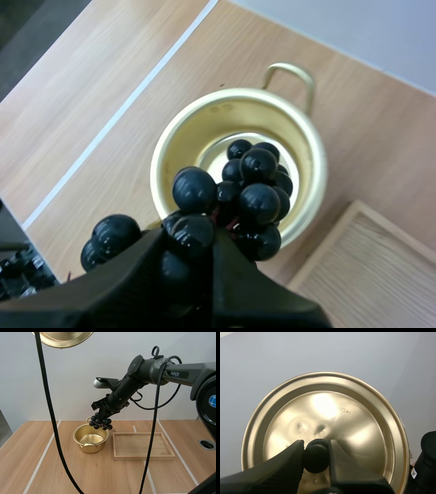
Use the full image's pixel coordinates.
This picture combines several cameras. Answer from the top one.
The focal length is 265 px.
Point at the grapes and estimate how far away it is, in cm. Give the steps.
Position in the image: (249, 194)
Opposite edges: (254, 222), (264, 184)
Apparent size = √((264 - 254)² + (222 - 184)²) = 39 px
Real size ≈ 1.8 cm
Depth = focal length × real size / apparent size = 265 × 1.8 / 39 = 12.2 cm
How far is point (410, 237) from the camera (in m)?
0.23
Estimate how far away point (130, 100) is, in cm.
38.9
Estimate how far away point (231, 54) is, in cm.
36.7
